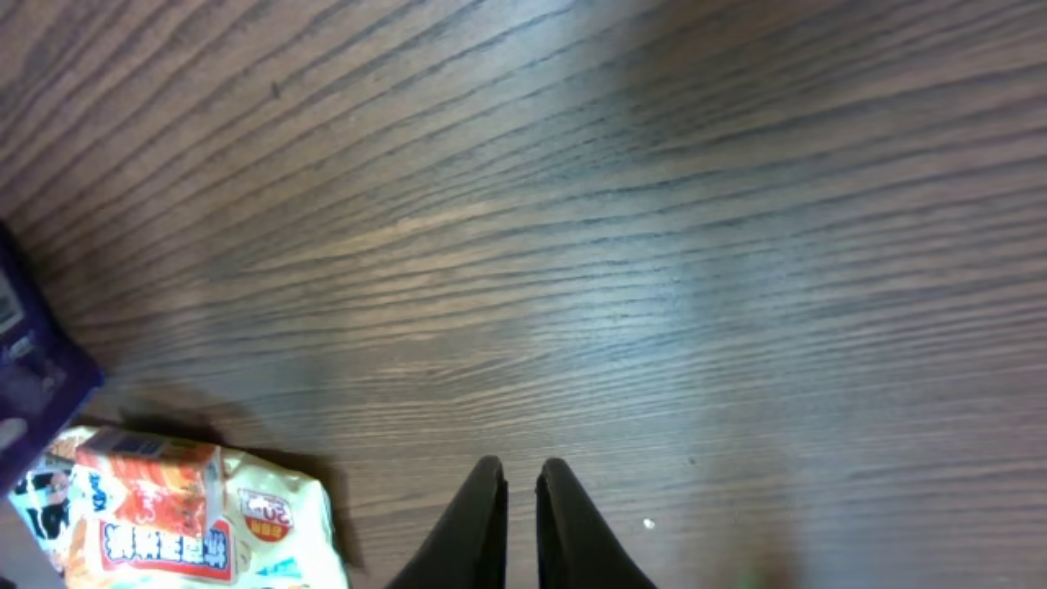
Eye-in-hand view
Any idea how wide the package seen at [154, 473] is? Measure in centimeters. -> 5.3 centimeters wide.
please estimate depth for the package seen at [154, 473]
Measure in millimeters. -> Looks like 299 millimeters.
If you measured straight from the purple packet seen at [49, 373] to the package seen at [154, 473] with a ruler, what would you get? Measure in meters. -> Approximately 0.076 meters.
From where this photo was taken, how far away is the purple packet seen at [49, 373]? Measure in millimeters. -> The depth is 272 millimeters.
